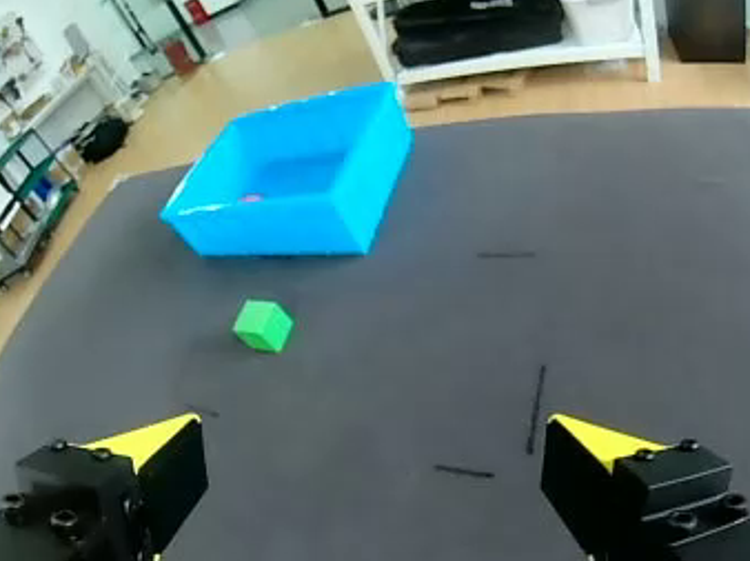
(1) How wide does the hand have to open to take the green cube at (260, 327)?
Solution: 4.8 cm
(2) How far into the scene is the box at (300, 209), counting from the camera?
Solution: 37.1 cm
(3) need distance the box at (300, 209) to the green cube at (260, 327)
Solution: 9.8 cm
